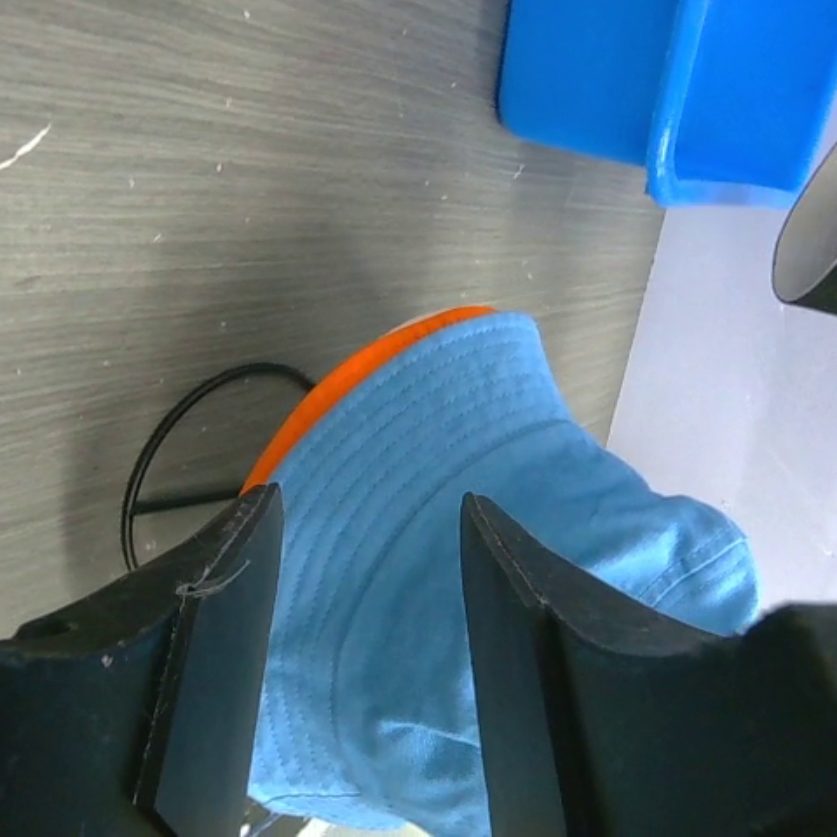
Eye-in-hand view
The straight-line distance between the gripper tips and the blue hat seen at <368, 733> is 4.8 in.
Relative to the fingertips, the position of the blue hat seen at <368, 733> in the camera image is lower.
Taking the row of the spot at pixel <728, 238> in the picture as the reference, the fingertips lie below it.
